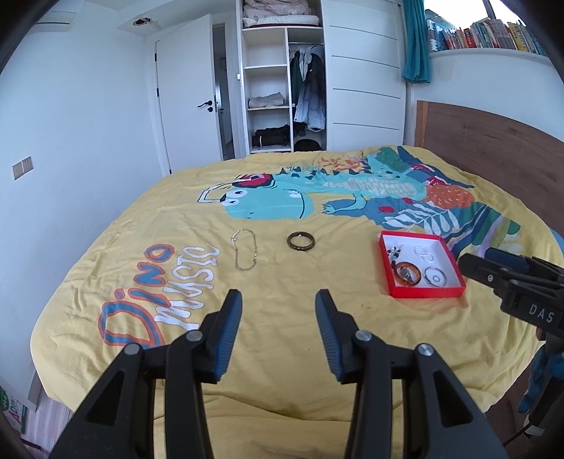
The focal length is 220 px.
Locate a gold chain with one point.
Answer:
(244, 249)

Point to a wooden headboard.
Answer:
(494, 141)

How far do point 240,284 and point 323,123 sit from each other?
5.134 feet

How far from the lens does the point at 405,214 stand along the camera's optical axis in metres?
0.650

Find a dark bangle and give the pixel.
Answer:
(300, 241)

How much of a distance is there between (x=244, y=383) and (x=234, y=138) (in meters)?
2.160

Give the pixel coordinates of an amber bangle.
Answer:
[408, 274]

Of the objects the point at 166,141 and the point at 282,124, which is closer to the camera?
the point at 282,124

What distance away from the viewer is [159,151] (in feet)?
6.961

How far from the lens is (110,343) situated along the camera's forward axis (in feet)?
1.013

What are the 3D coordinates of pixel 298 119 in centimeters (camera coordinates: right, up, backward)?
(16.0, 96.8, -158.0)

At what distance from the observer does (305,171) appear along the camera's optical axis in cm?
104.6

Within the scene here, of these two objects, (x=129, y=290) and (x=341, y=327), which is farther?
(x=129, y=290)

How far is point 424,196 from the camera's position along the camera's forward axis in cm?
77.9

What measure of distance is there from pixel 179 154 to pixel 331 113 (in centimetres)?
164.2

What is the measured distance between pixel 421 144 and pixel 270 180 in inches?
50.83

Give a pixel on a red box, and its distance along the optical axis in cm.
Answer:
(427,292), 38.3 cm

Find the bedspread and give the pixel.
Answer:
[282,353]

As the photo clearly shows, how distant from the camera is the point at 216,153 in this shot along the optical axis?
192.4 centimetres

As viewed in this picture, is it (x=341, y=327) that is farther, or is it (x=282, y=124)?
(x=282, y=124)

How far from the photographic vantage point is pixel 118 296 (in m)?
0.423

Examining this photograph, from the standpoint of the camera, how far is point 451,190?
0.691 m

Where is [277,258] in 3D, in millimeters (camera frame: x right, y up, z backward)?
(-5, -51, -546)
